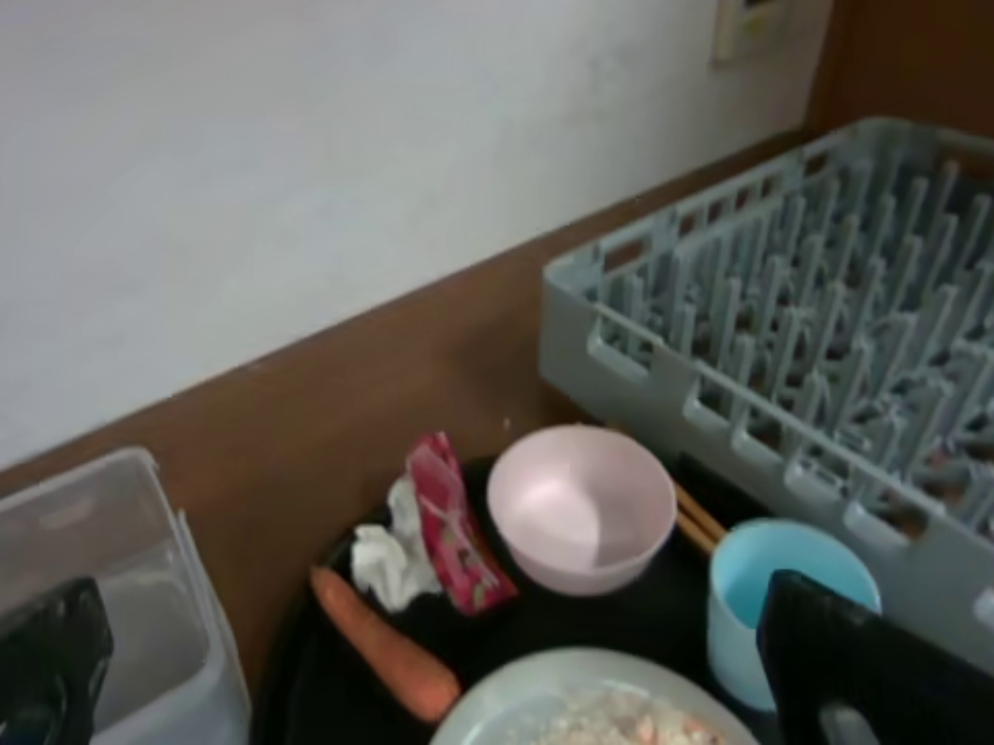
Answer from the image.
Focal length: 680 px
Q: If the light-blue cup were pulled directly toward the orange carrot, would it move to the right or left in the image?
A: left
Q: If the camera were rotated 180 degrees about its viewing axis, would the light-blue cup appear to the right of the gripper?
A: no
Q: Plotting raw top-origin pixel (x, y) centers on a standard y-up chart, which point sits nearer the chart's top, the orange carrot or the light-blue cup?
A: the orange carrot
